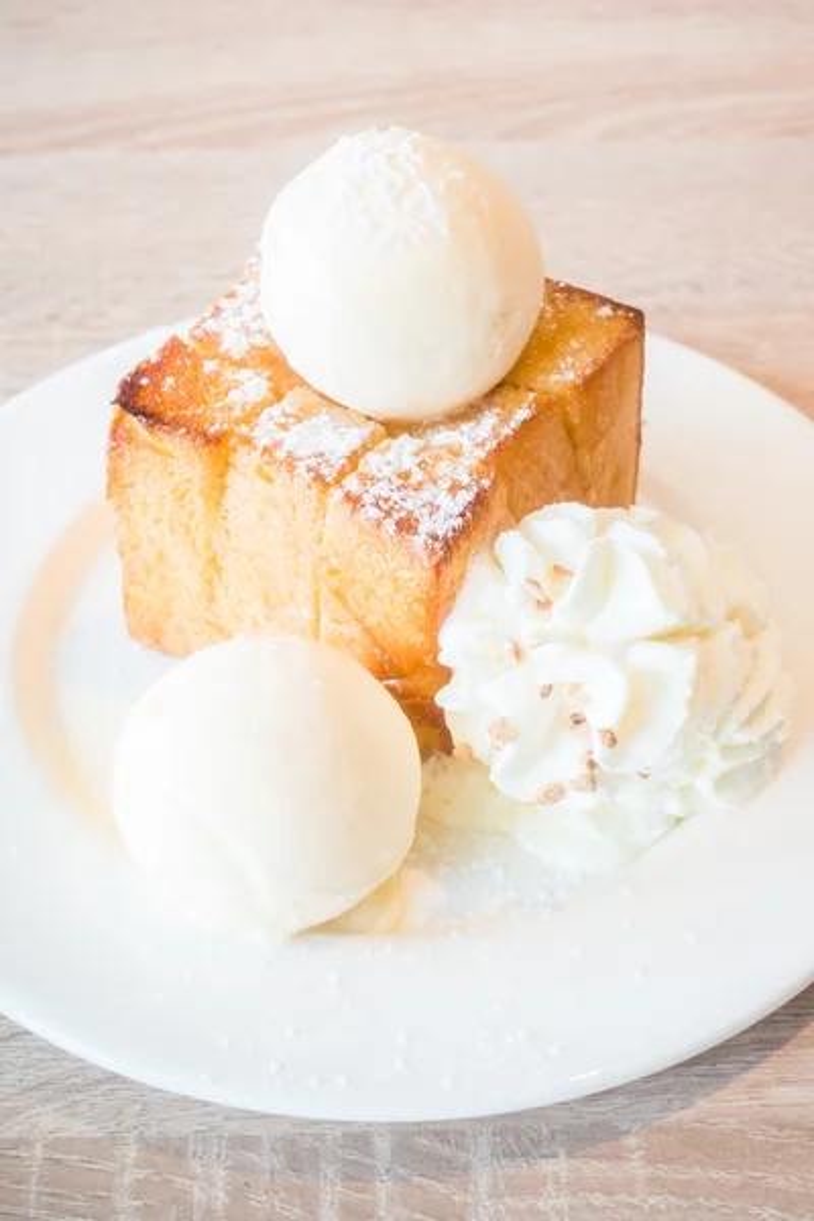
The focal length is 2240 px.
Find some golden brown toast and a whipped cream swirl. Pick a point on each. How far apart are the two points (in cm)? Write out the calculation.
Golden brown toast: at (353, 485), depth: about 46.0 cm
Whipped cream swirl: at (613, 664), depth: about 44.7 cm
Difference in the image plane: about 6.4 cm
Depth difference = 46.0 - 44.7 = 1.3 cm
Distance = sqrt(difference in the image plane^2 + depth difference^2) = sqrt(6.4^2 + 1.3^2) = 6.5 cm
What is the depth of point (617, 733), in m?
0.444
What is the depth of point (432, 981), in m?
0.427
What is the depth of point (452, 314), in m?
0.459
